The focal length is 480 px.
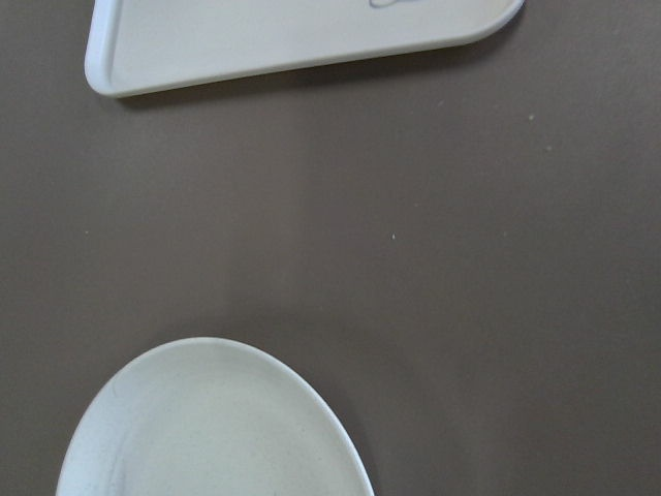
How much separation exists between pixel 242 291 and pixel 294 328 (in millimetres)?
41

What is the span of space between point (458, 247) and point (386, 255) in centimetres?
3.7

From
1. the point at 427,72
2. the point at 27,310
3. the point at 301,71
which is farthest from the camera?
the point at 27,310

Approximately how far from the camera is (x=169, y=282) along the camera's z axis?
303 millimetres

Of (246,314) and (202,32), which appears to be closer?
(246,314)

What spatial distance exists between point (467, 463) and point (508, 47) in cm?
20.6

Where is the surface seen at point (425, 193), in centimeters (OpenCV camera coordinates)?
(4.9, -2.8, 24.9)

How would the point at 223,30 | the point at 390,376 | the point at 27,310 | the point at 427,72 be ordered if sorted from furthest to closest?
the point at 27,310
the point at 223,30
the point at 427,72
the point at 390,376

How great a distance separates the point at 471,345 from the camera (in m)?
0.227

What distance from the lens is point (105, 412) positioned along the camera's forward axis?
278mm

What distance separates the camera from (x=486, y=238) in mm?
233

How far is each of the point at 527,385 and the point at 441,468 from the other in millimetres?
55

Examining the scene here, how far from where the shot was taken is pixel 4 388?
1.131 feet

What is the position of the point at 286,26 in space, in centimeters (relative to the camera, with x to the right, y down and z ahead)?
(-2.9, -13.9, 30.1)

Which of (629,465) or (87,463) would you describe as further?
(87,463)

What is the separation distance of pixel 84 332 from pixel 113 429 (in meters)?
0.077

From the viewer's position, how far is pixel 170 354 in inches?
10.46

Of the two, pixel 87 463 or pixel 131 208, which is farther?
pixel 131 208

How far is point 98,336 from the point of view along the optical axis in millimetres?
319

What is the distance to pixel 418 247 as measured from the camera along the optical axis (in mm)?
246

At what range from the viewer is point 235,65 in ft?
1.019

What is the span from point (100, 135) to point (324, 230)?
0.201 meters

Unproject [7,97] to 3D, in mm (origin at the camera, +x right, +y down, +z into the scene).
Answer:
(-277, -127, 406)
